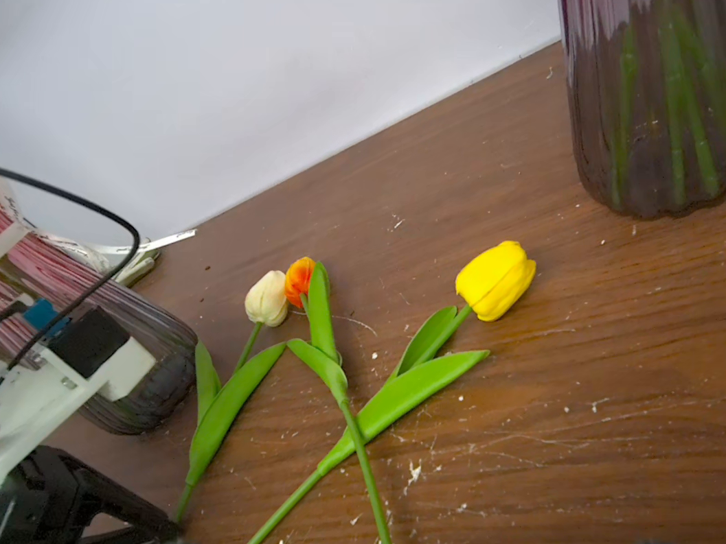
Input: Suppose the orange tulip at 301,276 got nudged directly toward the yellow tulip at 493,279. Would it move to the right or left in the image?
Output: Right.
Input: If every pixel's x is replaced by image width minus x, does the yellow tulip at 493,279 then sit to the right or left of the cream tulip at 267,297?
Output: Left.
